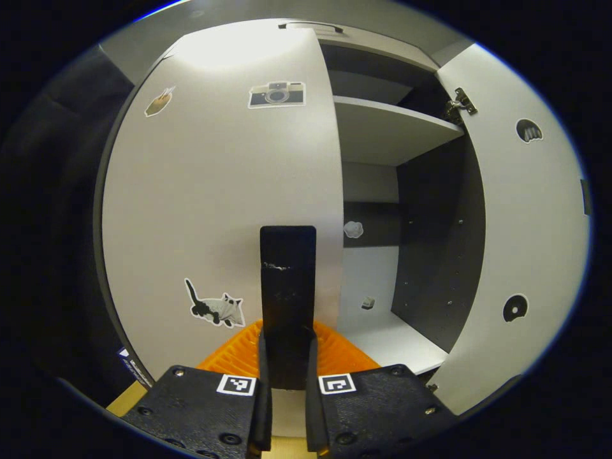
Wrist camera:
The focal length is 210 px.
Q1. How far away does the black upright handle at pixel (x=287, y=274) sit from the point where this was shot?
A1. 10.0 cm.

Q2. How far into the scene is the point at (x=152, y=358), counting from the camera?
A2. 13.0 cm.

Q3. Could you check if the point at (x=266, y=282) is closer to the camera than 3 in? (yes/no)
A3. No.

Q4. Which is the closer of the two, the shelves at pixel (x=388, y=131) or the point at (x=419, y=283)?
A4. The shelves at pixel (x=388, y=131).

